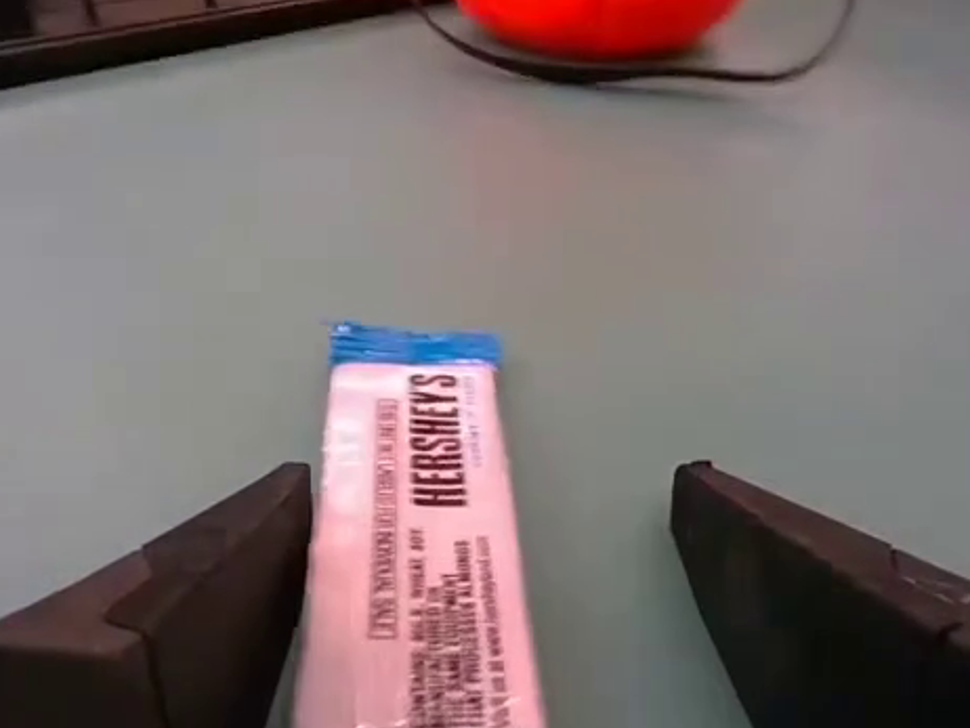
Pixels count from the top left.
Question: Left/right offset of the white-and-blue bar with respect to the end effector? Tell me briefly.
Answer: The lateral offset of the white-and-blue bar from the gripper fingertips is 1.1 centimeters left.

